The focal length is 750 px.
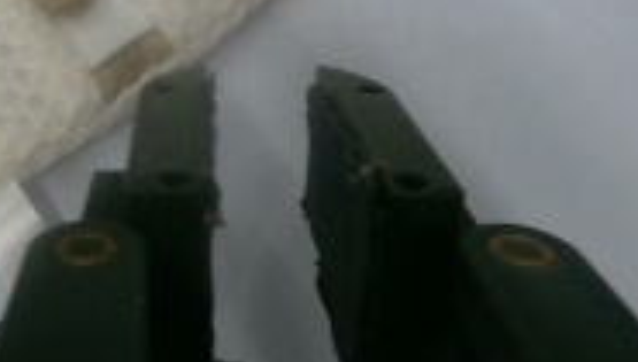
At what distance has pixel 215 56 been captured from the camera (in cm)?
14.6

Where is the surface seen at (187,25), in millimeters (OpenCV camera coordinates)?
(-26, -30, 143)

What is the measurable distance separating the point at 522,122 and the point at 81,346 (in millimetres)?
120

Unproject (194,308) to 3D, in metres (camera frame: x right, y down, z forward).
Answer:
(-0.013, 0.013, 0.080)

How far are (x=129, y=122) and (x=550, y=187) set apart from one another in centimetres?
8.3

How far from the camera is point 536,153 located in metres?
0.159

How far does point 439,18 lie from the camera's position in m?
0.160

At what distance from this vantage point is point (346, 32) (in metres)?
0.155

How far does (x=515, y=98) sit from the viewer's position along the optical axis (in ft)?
0.526

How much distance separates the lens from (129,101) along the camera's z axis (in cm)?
13.9

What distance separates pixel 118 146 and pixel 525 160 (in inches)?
3.16

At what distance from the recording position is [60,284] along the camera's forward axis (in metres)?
0.064

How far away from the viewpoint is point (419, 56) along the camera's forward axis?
15.7 cm

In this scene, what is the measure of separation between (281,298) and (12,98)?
62 mm

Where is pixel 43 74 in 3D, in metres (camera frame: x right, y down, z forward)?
(-0.052, -0.020, 0.134)

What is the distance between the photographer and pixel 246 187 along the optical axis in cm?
14.4

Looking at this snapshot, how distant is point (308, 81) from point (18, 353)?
4.04 inches
